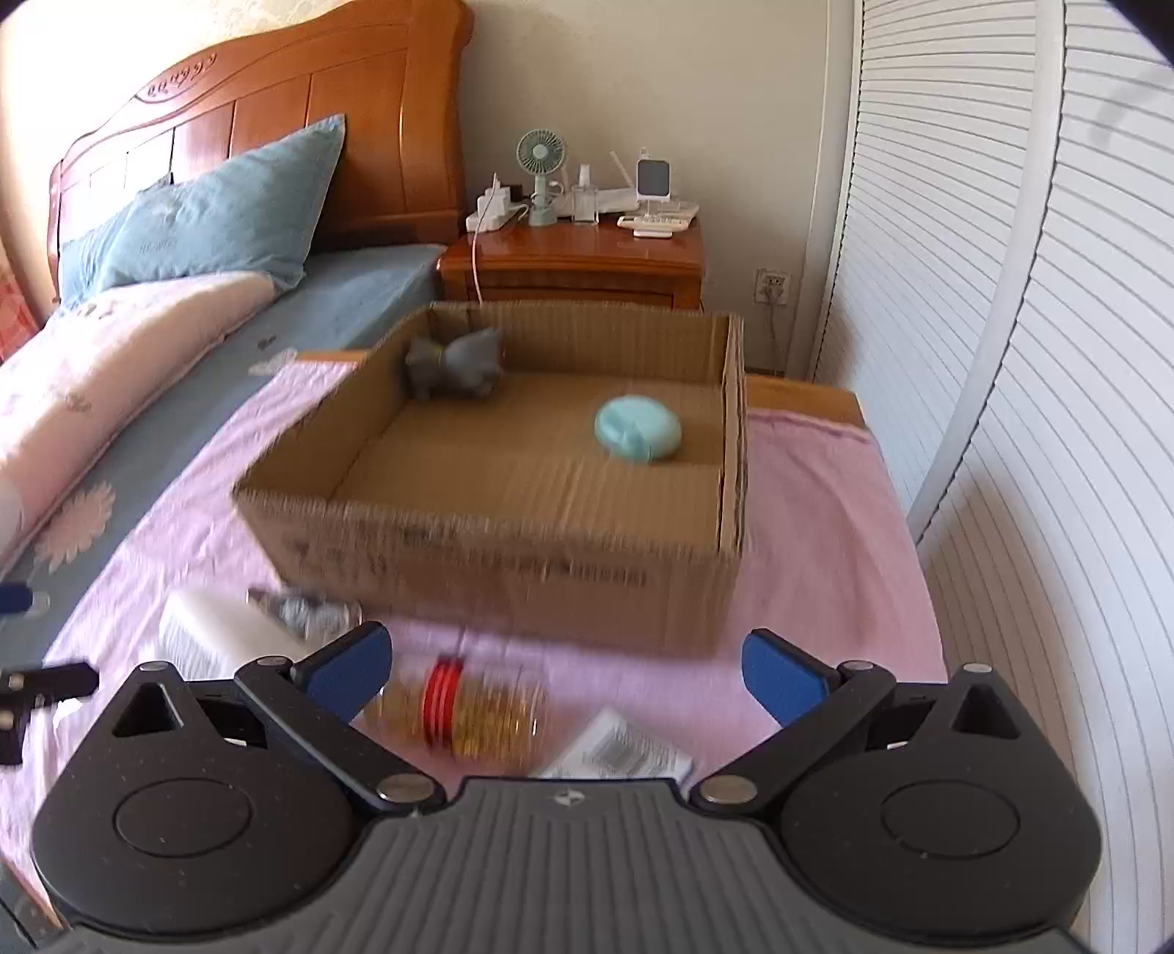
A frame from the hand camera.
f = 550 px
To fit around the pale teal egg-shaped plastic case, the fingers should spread 0.054 m.
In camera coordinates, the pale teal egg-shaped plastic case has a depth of 0.334 m.
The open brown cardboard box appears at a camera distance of 0.226 m.
